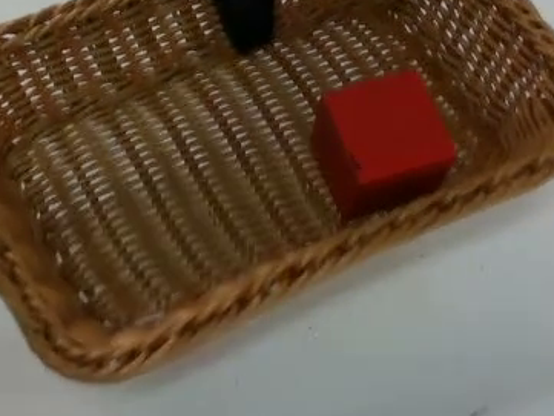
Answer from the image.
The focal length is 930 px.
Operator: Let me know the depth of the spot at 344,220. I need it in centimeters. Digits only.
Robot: 53.4
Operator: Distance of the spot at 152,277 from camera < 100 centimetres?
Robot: yes
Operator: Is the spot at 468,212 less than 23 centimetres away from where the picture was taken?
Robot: no
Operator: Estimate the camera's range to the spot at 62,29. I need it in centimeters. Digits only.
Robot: 51.4
